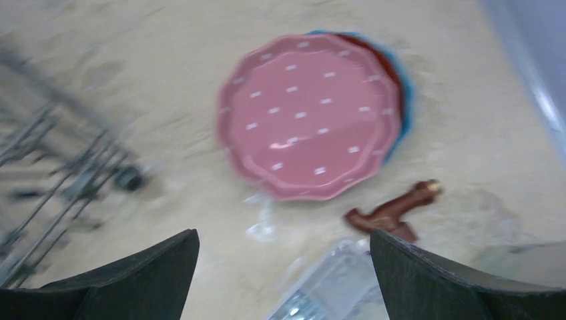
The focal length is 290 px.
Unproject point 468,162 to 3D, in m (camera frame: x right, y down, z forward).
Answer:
(0.211, -0.002, 0.336)

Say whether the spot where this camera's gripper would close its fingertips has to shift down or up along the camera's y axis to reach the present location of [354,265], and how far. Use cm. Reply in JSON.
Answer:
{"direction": "down", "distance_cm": 6.2}

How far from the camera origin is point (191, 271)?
0.131 m

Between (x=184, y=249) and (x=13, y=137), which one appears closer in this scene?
(x=184, y=249)

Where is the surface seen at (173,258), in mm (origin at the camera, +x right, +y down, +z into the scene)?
(-44, 36, 110)

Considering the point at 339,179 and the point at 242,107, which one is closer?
the point at 339,179

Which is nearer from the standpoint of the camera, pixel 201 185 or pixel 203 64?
pixel 201 185

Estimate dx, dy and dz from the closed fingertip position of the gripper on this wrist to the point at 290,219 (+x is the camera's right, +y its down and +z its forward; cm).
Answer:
(0.5, 2.8, 18.8)

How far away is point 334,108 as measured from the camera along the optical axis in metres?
0.325

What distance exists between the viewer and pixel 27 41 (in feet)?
1.431

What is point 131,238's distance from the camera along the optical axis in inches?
13.45

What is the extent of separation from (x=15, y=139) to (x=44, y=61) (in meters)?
0.124

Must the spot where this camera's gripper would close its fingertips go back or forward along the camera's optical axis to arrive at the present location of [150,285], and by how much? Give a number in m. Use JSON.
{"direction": "back", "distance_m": 0.054}

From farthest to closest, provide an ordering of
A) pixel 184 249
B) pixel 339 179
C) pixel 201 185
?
pixel 201 185, pixel 339 179, pixel 184 249

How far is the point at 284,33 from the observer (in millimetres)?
404

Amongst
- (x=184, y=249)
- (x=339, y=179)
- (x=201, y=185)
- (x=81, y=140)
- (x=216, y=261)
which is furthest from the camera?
(x=81, y=140)

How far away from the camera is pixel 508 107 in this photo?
35.0 cm

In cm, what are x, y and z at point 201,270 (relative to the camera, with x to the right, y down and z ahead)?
(-9.7, 12.0, 32.6)

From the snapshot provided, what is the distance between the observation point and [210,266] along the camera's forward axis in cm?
32.6

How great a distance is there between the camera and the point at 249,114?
33.3cm

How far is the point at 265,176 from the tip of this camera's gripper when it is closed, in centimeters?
16.9

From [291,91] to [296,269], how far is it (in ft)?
0.659

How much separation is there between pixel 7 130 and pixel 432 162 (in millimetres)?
563

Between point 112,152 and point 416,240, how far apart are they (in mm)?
379

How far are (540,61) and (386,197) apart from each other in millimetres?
297

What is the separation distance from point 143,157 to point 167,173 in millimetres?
41

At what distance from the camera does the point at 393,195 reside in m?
0.332
